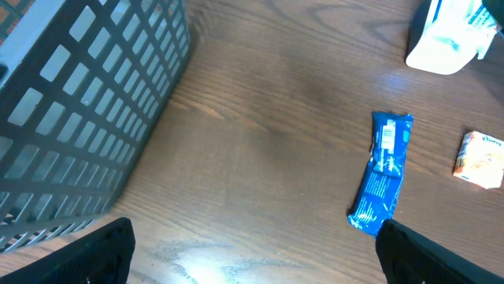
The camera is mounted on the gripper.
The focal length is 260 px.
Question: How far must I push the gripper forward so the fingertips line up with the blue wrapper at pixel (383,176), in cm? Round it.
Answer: Approx. 24 centimetres

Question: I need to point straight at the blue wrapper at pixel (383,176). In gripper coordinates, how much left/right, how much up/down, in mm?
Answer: 192 millimetres to the right, then 138 millimetres down

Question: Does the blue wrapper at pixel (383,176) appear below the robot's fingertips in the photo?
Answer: No

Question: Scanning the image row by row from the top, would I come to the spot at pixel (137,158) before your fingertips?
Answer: Yes

